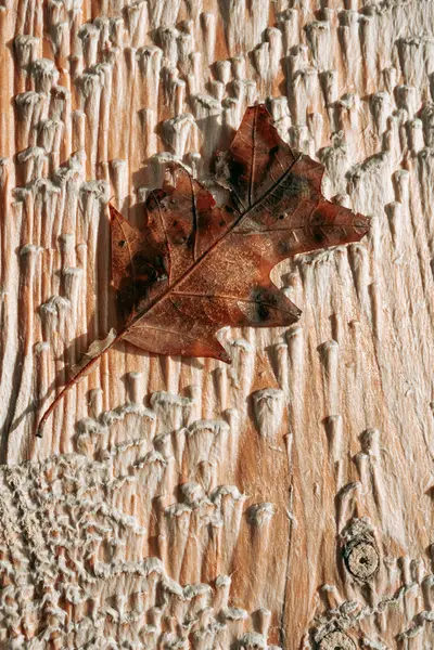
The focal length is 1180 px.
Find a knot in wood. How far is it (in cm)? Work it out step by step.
Pixel: (362, 560)
Edge pixels: (361, 542), (362, 579)
Span in pixels = sqrt((362 - 361)**2 + (579 - 542)**2) = 37 px
True span ~ 1.3 cm
Depth = focal length * true span / span in pixels = 1180 * 1.3 / 37 = 41.5 cm
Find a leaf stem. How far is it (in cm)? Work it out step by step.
Pixel: (72, 384)
Edge pixels: (35, 434), (122, 329)
Span in pixels = sqrt((122 - 35)**2 + (434 - 329)**2) = 136 px
True span ~ 4.7 cm
Depth = focal length * true span / span in pixels = 1180 * 4.7 / 136 = 40.8 cm
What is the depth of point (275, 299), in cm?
41.1
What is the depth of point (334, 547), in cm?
41.4
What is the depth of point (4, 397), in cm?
41.9
